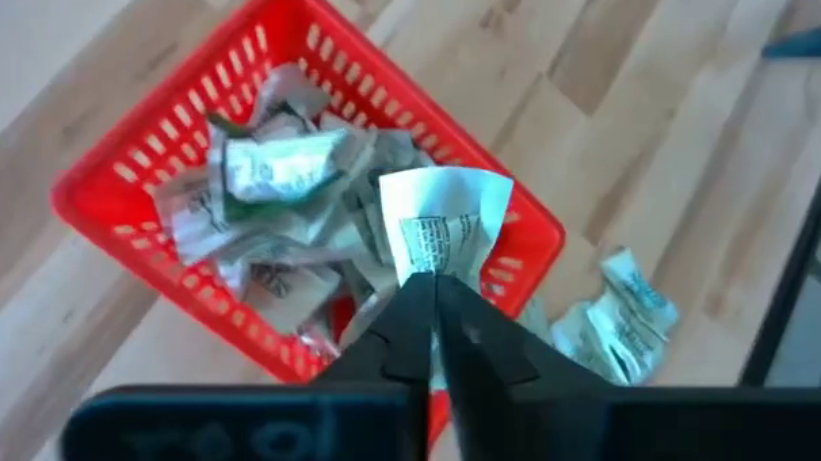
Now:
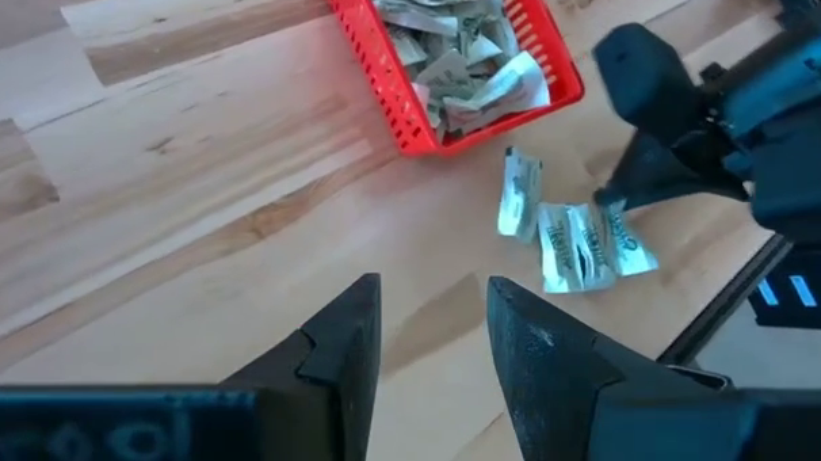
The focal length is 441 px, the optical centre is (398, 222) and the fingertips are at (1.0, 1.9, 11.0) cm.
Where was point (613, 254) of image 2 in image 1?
[650, 330]
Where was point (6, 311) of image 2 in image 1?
out of view
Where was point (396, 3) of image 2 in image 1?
[267, 248]
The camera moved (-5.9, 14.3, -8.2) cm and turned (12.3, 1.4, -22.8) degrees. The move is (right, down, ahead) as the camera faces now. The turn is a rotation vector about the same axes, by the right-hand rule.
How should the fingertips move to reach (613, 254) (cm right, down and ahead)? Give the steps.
Match in image 1: (650, 330)
Lens distortion: small
Without the rotation = (650, 330) rotated by (-12.3, -1.4, 22.8) degrees = (575, 533)
Shift in y = 533 - 254 = 279 px
Pixels from centre = 533 - 222 = 311 px
Depth = (focal length · move down - pixels from centre · move ahead) / shift = (441 · 14.3 - 311 · (-8.2)) / 279 = (6306.3 - (-2550.2)) / 279 = 8856.5 / 279 = 31.7 cm
Right of the camera = (x - centre x) · depth / focal length = (613 - 398) · 31.7 / 441 = 15.5 cm
Down from the camera = (y - centre y) · depth / focal length = (254 - 222) · 31.7 / 441 = 2.3 cm
Offset = (right, down, depth) - fingertips = (15.5, 2.3, 31.7) - (1.0, 1.9, 11.0) = (14.5, 0.4, 20.7) cm
Between the fingers? no
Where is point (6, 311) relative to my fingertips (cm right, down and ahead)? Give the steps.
Match in image 1: out of view, so can't triangulate
Estimated depth ≈ 18.6 cm
Right of the camera ≈ -16.8 cm
Down from the camera ≈ 3.8 cm
Offset = (right, down, depth) - fingertips = (-16.8, 3.8, 18.6) - (1.0, 1.9, 11.0) = (-17.8, 1.9, 7.6) cm
Between the fingers? no
